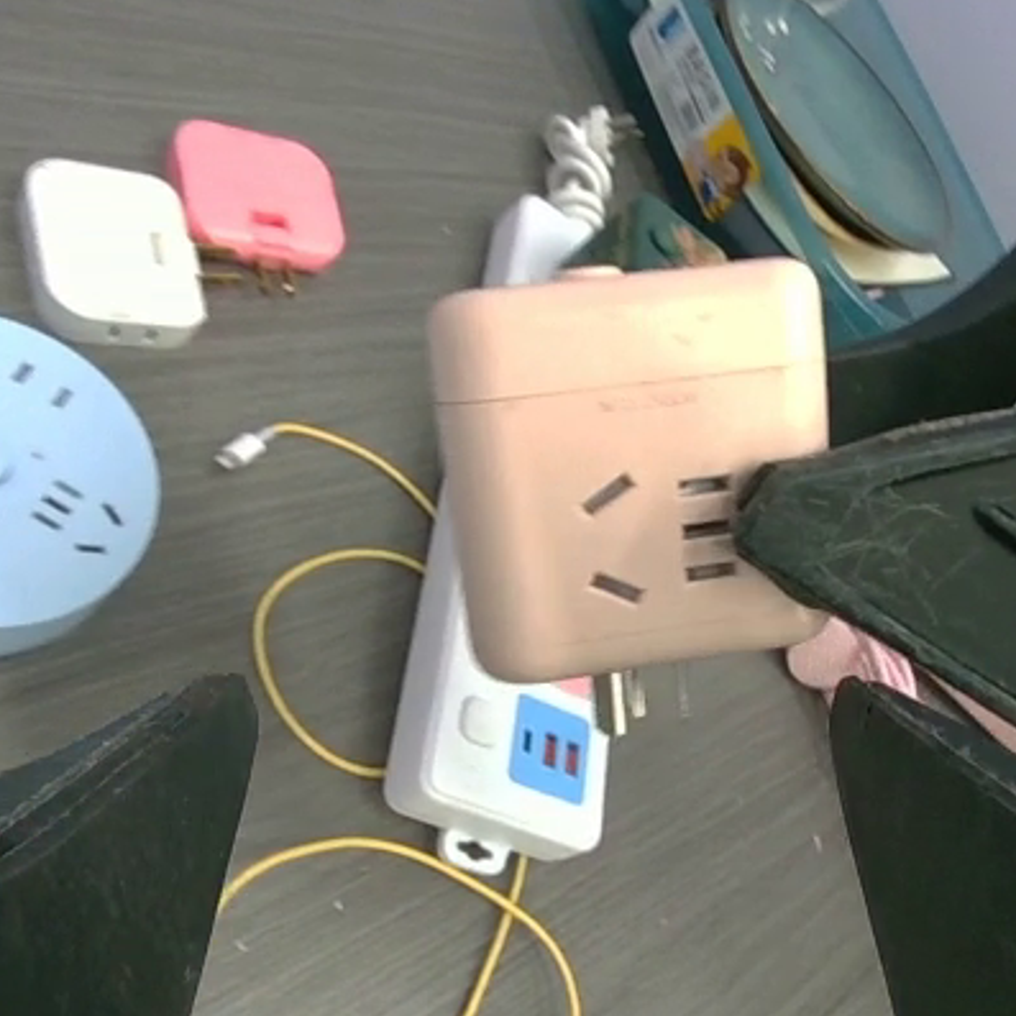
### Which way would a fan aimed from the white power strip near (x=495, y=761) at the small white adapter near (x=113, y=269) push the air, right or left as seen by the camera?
left

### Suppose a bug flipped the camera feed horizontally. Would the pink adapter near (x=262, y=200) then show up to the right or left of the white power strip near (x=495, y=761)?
right

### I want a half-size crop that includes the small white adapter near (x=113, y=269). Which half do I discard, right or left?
right

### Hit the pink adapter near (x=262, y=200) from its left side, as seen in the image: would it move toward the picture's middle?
yes

